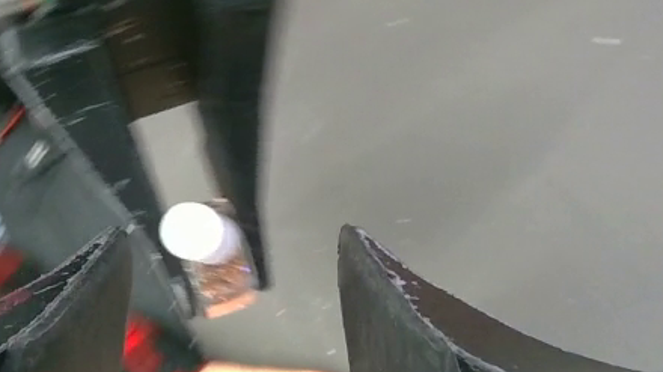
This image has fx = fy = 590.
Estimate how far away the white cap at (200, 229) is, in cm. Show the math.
Actual size: about 1.6 cm
Edge pixels: (195, 261), (204, 205)
Size in pixels = sqrt((204 - 195)^2 + (261 - 205)^2) = 57 px
Distance = focal length * actual size / size in pixels = 590 * 1.6 / 57 = 16.6 cm
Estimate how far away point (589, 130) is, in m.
0.442
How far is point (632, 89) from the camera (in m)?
0.442
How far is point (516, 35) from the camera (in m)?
0.474
